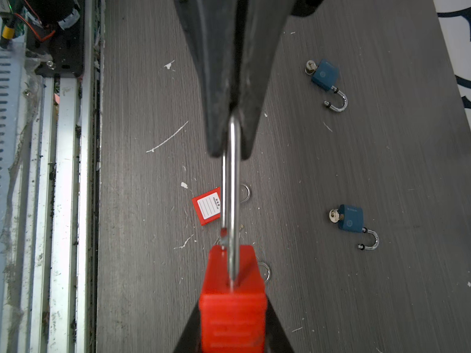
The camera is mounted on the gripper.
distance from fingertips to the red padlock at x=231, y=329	33 millimeters
